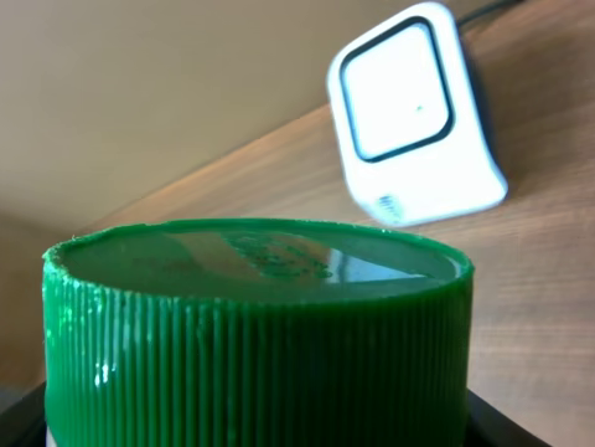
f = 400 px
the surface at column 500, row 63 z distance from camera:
31.3cm
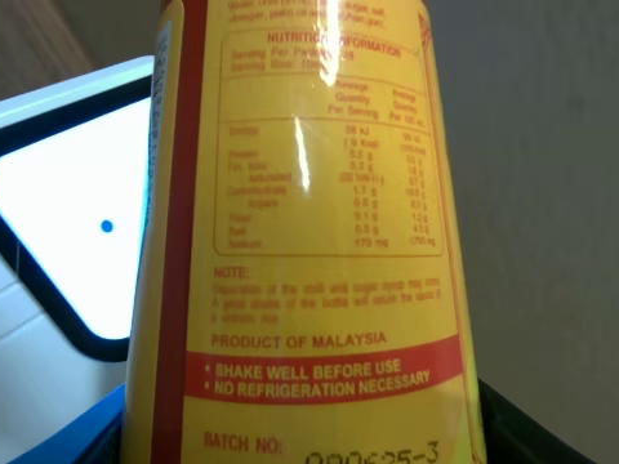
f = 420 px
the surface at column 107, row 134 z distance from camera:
13.0cm
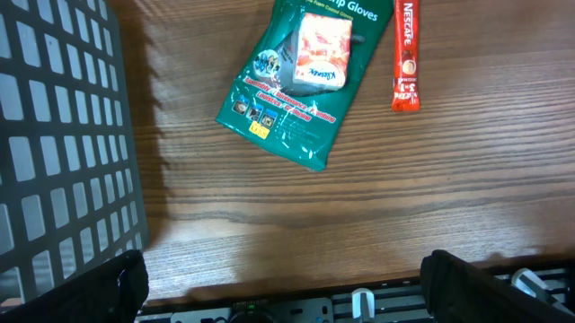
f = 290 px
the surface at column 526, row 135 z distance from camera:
36.0cm
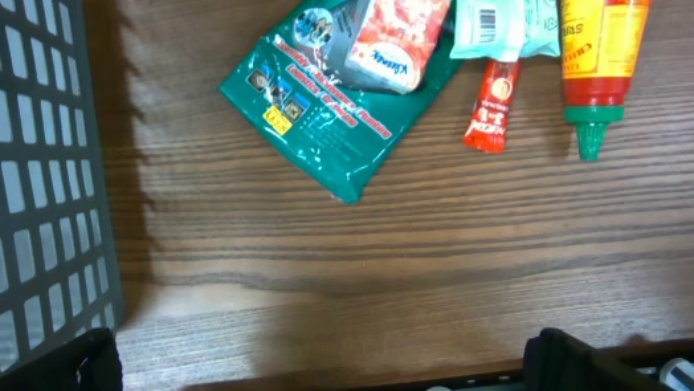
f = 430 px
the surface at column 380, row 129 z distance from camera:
34.2cm
